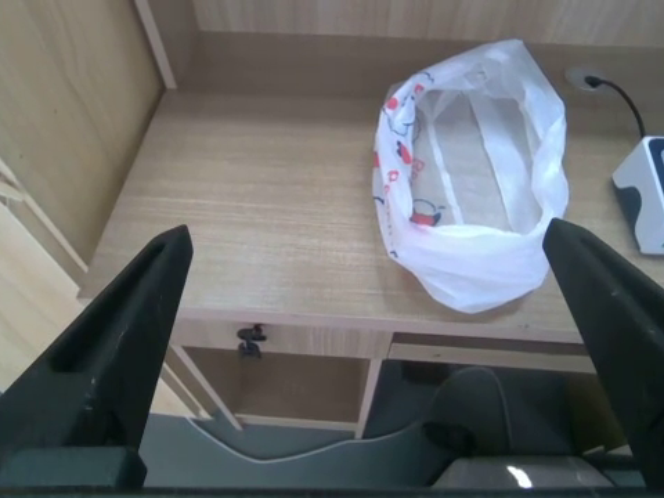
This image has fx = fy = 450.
Question: Check whether the distance from the camera to the bag at pixel (476, 165) exceeds 1 m. (Y/N)
Answer: N

Question: Report the depth value at pixel (240, 295).
Answer: 0.444 m

Question: Check the photo: how much farther is pixel (482, 429) than pixel (544, 187)?
Answer: 0.590 m

Question: Range to pixel (181, 150)?
Answer: 0.554 m

Question: Pixel (38, 60) or pixel (472, 390): which one is farther away from the camera?
Answer: pixel (472, 390)

Question: Would you say pixel (580, 180) lies more than 0.27 m from where the camera is? (Y/N)
Answer: Y

Question: What's the length of the vector from the bag at pixel (476, 165) to pixel (482, 429)?
Answer: 0.759 m

